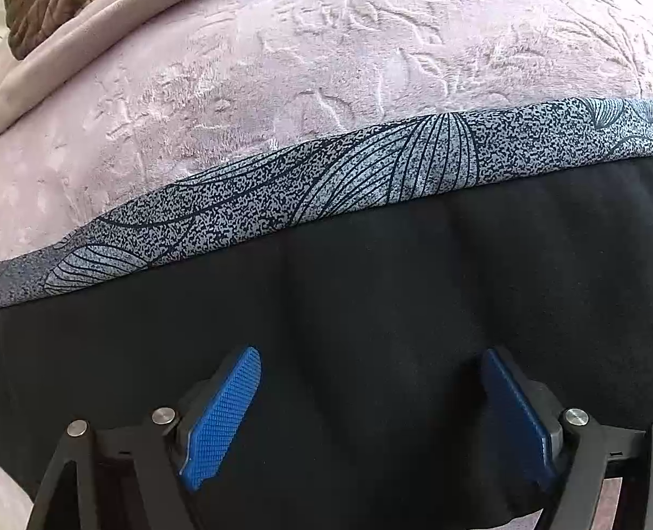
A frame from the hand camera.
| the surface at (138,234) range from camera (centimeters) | 13.7 |
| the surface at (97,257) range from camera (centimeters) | 14.2 |
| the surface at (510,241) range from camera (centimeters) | 10.6 |
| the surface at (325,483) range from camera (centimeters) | 10.2 |
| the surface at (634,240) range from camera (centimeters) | 9.2 |
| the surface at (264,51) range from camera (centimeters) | 14.8 |
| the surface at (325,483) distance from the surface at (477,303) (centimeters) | 8.4 |
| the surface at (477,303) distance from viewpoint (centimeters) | 10.5 |
